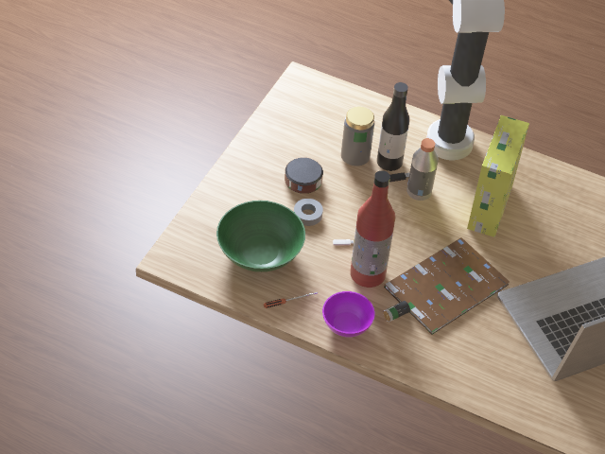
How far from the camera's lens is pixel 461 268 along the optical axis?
2.601 meters

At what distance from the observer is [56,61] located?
156.86 inches

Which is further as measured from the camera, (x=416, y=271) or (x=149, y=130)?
(x=149, y=130)

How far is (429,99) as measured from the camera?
3.957 metres

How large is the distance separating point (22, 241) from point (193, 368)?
655mm

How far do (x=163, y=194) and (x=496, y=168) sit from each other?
1.372 metres

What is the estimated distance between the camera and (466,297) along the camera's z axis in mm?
2551

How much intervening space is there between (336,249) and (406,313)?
223mm

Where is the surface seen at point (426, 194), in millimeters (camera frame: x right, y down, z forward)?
(275, -72, 2722)

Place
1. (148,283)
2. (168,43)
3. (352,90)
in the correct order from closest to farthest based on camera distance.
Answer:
1. (352,90)
2. (148,283)
3. (168,43)

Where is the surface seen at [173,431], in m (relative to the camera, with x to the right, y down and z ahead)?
(-0.327, 0.519, 3.116)

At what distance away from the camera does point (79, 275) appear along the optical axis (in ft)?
11.229

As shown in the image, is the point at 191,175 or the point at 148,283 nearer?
the point at 148,283

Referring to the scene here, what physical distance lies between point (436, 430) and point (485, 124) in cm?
115.0

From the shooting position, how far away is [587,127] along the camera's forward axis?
391.3 cm

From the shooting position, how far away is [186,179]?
3679 mm

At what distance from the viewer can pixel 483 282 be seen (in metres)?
2.579
